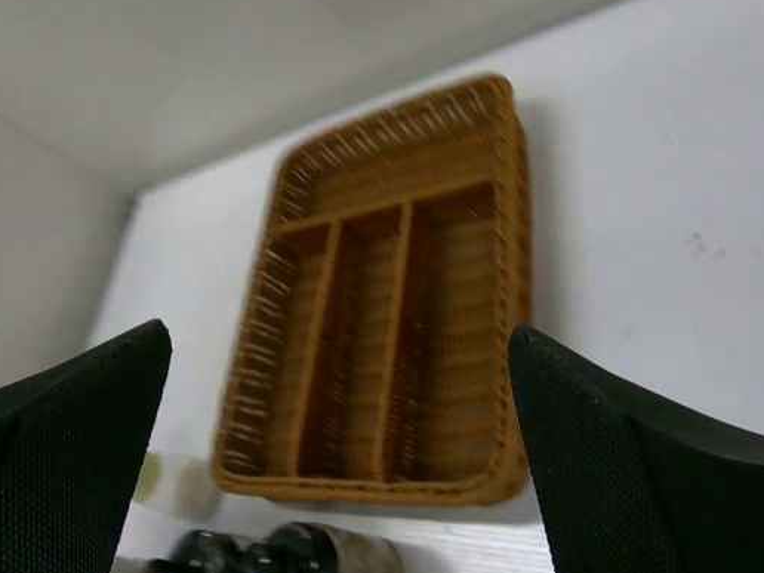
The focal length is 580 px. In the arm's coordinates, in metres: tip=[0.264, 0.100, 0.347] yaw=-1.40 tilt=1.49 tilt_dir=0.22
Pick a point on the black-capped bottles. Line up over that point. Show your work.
Black-capped bottles: at (249, 569)
Where the gripper would land: (646, 529)
Offset right in the image ≈ -0.220 m
Offset up in the image ≈ -0.021 m
Image right, in the arm's axes = (cos(yaw), sin(yaw)) = (cos(-1.40), sin(-1.40)) = (0.170, -0.985)
Image up, in the arm's axes = (-sin(yaw), cos(yaw)) = (0.985, 0.170)
Move = offset right × image right + offset up × image up = -0.220 × (0.170, -0.985) + (-0.021) × (0.985, 0.170) = (-0.058, 0.213) m
Target = tip + move = (0.264, 0.100) + (-0.058, 0.213) = (0.206, 0.313) m
Length of the move = √((-0.058)² + 0.213²) = 0.221 m
Lined up to begin with (within 0.02 m)? 0.221 ≥ 0.02, so no
